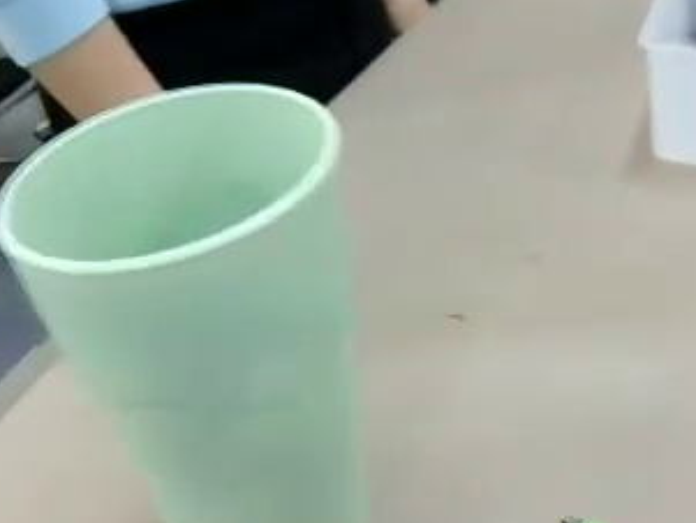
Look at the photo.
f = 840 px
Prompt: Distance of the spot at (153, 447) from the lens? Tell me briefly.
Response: That's 212 mm.

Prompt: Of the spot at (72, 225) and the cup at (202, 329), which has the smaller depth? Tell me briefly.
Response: The cup at (202, 329), it seems.

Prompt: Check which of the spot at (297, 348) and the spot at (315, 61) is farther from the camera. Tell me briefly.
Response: The spot at (315, 61) is further.

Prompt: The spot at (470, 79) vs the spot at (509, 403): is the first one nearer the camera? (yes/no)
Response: no

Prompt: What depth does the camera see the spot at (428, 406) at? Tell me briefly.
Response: 342 mm or so.

